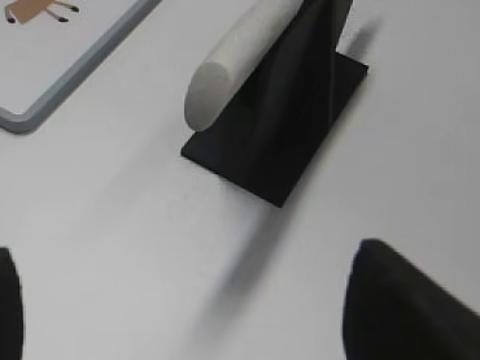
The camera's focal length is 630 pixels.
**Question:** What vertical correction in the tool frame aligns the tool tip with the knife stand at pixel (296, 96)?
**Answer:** 0.065 metres down

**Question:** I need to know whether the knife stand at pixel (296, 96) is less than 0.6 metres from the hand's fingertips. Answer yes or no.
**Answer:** Yes

